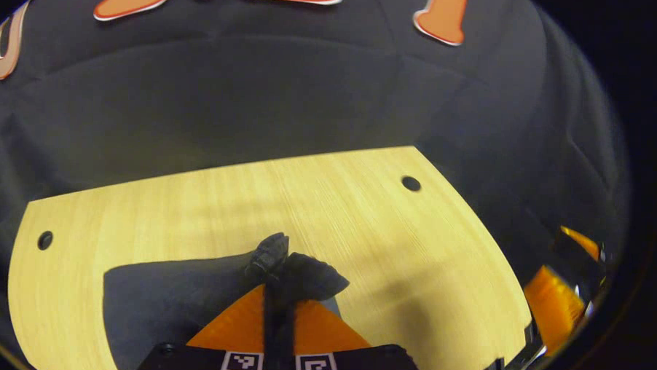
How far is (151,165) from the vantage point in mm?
393

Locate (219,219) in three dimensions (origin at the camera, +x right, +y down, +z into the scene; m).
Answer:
(-0.199, 0.073, 0.390)

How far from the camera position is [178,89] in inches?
11.90

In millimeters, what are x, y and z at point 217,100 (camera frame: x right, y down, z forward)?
(-187, -174, 352)

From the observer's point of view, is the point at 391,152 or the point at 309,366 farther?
the point at 391,152

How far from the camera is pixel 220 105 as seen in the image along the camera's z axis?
364mm

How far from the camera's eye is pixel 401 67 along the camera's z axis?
422mm

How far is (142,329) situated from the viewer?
175 mm

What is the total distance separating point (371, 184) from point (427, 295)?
0.961 ft

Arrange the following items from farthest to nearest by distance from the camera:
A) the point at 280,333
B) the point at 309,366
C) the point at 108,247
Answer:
the point at 108,247, the point at 280,333, the point at 309,366

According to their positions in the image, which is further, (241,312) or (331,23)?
(331,23)

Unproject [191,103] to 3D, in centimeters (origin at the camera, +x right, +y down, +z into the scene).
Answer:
(-23.2, -16.8, 33.4)

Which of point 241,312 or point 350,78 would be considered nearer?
point 241,312

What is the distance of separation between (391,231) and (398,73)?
368mm

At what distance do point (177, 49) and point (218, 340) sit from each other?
1.335 feet

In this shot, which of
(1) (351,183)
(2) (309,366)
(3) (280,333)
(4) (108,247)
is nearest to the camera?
(2) (309,366)

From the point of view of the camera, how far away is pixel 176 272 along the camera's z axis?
0.26 m

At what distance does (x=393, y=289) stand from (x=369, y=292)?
0.142 feet

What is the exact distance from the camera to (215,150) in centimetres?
43.8

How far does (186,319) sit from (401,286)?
0.33m

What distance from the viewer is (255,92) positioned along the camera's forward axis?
37.0 cm

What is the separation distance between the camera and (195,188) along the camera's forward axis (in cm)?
43.2
